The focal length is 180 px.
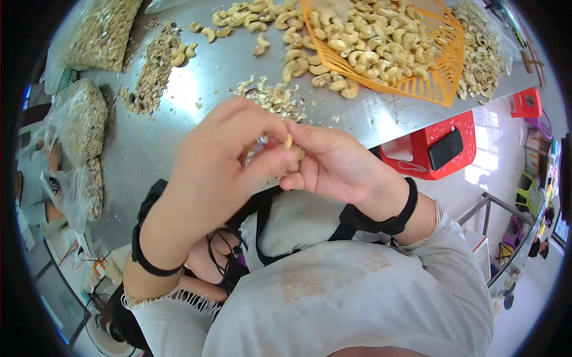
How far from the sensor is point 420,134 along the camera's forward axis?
439 millimetres

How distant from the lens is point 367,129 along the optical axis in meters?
0.22

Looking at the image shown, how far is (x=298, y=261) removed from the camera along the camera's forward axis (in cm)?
21.0

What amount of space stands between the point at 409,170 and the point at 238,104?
2.032 feet

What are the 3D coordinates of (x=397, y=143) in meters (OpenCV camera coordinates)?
(0.610, -0.214, 0.950)

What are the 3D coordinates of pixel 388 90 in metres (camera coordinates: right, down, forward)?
(0.097, -0.092, 0.155)

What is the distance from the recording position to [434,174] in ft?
1.48

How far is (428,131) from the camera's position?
1.375ft

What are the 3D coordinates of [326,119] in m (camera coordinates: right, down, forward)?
(0.039, -0.074, 0.215)

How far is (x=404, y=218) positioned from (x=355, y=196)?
0.08 metres

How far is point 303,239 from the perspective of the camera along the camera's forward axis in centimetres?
25.9

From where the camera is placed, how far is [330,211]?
27.0 centimetres

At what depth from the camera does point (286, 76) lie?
195 millimetres

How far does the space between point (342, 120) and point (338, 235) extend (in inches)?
6.33

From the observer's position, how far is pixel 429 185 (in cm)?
104.3

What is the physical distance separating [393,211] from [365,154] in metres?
0.08
